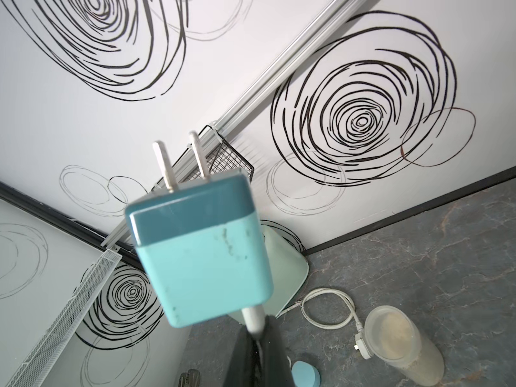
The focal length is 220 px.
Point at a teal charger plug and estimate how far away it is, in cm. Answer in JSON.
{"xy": [194, 223], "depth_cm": 6.5}
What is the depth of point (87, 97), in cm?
43.6
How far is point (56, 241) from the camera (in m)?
0.64
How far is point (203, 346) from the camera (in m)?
0.63
